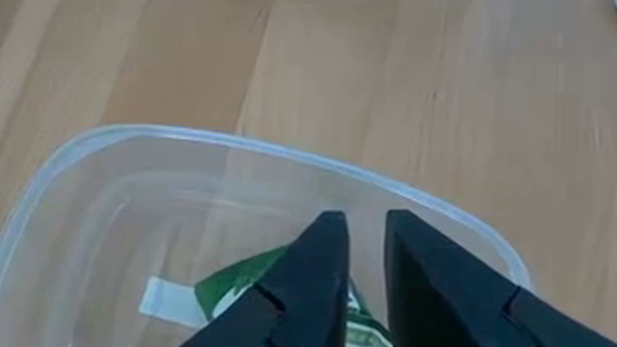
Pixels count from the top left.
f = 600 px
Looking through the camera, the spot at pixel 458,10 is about 9.3 in away.
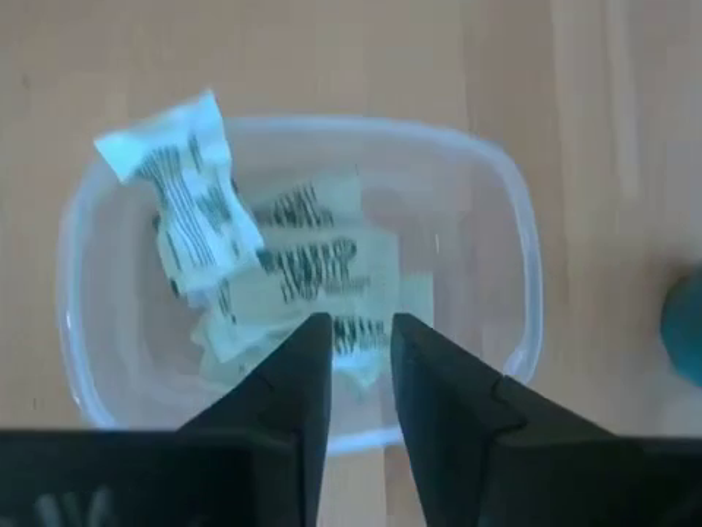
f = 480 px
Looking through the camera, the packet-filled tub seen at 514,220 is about 8.6 in away.
